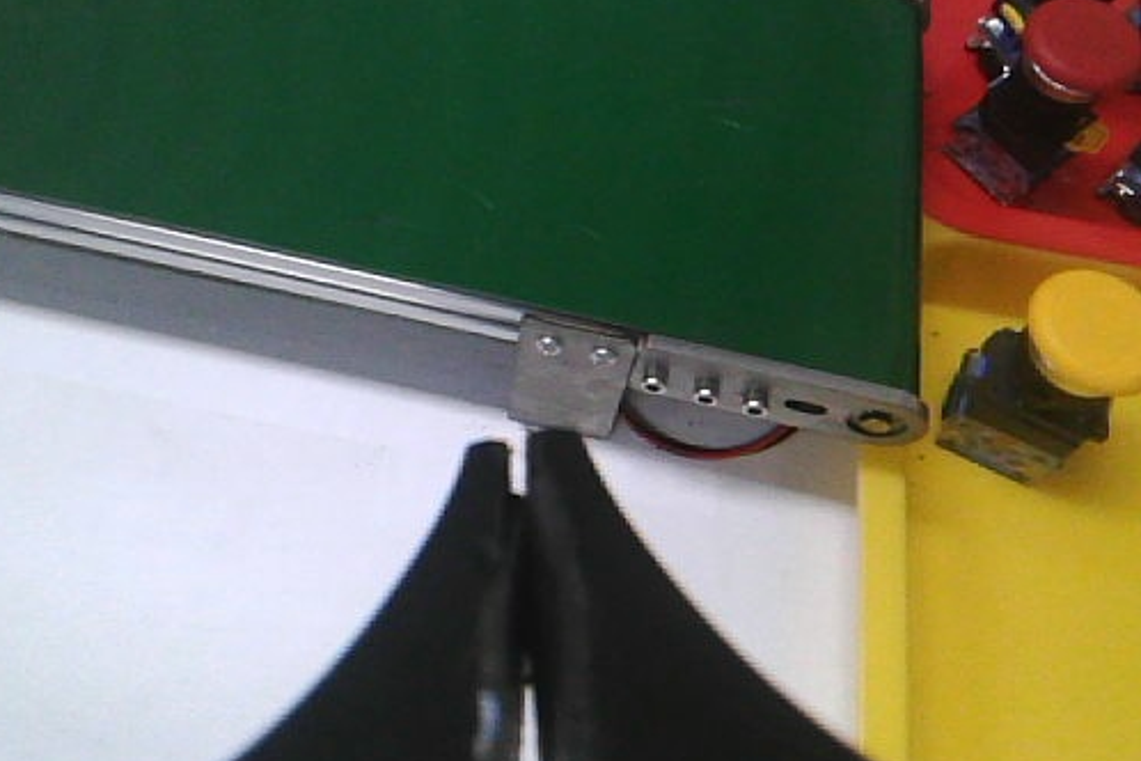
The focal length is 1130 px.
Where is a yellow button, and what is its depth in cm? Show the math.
Position in the image: (1098, 335)
Opposite edges: (1097, 273), (1097, 395)
Apparent size = 395 - 273 = 122 px
Actual size ~ 3.5 cm
Distance from the camera = focal length * actual size / apparent size = 1130 * 3.5 / 122 = 32.4 cm
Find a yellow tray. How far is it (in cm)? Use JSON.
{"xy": [1057, 626], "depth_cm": 34.1}
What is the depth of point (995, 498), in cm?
36.3
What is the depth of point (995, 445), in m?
0.355
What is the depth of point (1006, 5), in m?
0.426
